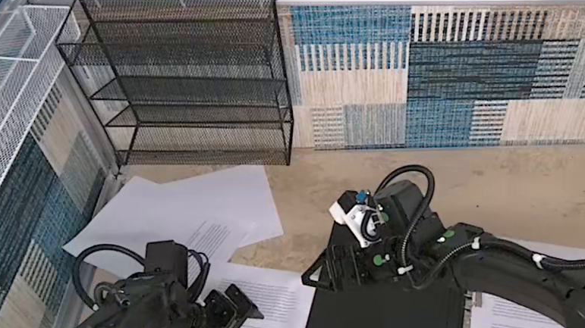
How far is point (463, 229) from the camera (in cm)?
74.9
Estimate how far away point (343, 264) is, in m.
0.83
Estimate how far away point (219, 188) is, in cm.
119.2
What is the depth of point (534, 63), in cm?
112.1
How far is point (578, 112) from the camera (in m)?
1.21
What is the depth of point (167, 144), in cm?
123.5
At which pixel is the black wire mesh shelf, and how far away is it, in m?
(169, 79), 1.121 m
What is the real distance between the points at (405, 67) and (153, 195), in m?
0.57
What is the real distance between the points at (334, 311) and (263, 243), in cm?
20.3
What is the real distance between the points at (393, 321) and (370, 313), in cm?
4.2
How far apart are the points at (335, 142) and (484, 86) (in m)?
0.34
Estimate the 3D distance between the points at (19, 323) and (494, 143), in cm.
97.4
